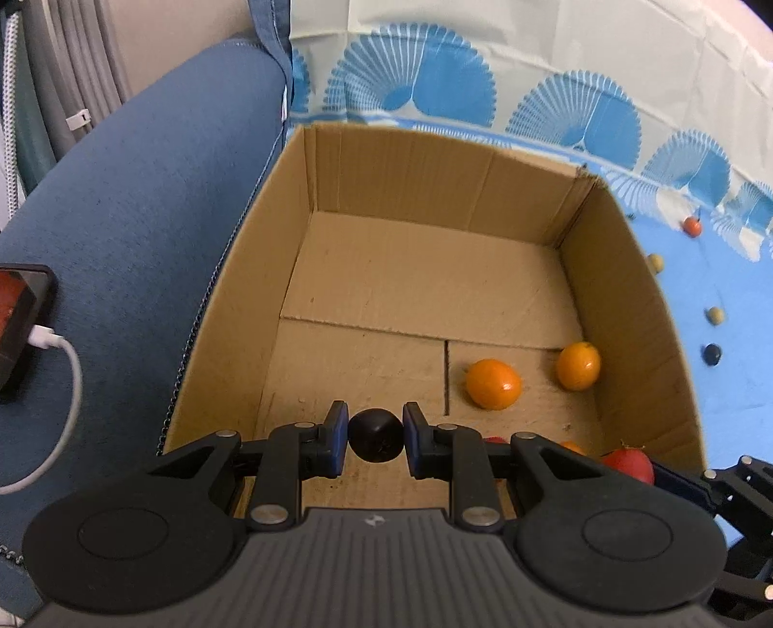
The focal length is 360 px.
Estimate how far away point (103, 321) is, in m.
0.157
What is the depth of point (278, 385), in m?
0.249
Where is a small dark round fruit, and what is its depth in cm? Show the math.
Position in the image: (375, 436)
Endpoints: (376, 408), (376, 463)
Span in the image = 463 - 408 = 55 px
Physical span: about 2.2 cm
Distance from the camera = focal length * physical span / span in the image = 360 * 2.2 / 55 = 14.4 cm
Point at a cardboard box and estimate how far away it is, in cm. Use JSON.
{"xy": [623, 309], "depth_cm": 23.7}
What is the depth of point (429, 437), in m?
0.106
